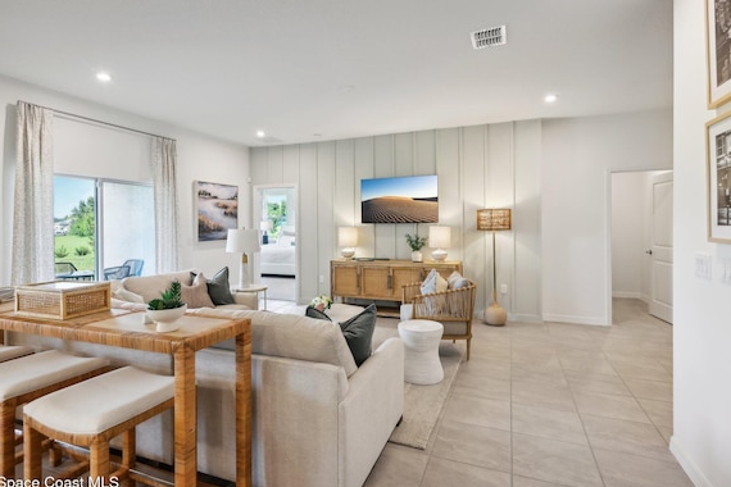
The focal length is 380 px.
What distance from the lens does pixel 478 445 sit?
240 cm

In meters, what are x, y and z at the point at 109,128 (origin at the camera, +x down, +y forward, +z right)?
(-1.43, 4.59, -3.17)

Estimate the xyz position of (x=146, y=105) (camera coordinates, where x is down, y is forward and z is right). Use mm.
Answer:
(-1665, 4468, -2635)

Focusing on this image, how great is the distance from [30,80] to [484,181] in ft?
17.9

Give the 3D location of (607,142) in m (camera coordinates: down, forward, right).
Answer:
(-1.35, 5.12, 3.21)

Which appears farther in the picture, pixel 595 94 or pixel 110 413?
pixel 595 94

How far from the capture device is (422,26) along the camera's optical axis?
108 inches

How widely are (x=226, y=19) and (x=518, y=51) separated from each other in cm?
233

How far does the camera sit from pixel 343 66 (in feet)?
11.2

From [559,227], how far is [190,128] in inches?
219

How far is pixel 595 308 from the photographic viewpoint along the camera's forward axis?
17.2 feet

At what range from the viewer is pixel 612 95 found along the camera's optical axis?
4.30 meters

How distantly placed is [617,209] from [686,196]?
5822mm

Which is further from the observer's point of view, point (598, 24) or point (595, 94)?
point (595, 94)

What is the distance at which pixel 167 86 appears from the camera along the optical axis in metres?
3.85

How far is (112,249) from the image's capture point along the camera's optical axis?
478 centimetres

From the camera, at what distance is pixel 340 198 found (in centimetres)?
642

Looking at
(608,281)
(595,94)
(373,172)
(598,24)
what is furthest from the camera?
(373,172)

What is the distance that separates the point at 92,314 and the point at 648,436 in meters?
3.30

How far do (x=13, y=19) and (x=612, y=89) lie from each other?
533cm

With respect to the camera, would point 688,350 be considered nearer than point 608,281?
Yes

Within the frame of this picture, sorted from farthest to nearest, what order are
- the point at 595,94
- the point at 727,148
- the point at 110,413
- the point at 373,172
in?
the point at 373,172 → the point at 595,94 → the point at 727,148 → the point at 110,413

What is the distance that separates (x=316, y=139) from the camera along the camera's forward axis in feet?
20.7
